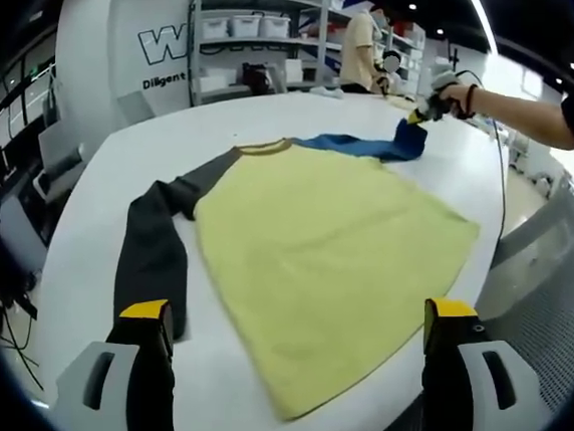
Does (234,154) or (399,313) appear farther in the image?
(234,154)

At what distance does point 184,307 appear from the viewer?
170 millimetres

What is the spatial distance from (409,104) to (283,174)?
1.334m

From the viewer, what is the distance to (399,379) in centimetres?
11.7

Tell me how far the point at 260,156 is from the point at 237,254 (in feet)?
0.778

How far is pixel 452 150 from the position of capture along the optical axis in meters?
0.538

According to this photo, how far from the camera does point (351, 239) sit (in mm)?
240

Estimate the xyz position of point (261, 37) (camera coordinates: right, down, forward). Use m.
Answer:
(-0.296, -1.788, 1.591)

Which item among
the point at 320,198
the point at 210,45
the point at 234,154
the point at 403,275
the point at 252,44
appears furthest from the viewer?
the point at 252,44

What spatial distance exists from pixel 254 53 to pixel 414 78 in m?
3.596

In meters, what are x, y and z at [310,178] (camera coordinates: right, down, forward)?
(0.038, -0.060, 0.340)

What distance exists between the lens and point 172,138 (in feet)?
1.729

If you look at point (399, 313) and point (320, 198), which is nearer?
point (399, 313)

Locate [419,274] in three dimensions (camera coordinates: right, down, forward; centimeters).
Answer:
(14.6, 6.7, 19.7)

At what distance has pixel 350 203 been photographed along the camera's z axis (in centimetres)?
29.4

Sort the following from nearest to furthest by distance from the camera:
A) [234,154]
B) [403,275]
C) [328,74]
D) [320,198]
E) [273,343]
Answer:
[273,343]
[403,275]
[320,198]
[234,154]
[328,74]

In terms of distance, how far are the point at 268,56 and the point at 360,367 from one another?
10.366 ft

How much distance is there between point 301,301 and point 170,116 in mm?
962

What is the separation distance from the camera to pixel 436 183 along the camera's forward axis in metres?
0.355

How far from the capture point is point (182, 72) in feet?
6.120

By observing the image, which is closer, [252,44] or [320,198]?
[320,198]

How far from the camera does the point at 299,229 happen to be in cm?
25.2

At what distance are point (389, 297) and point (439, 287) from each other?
0.217 feet
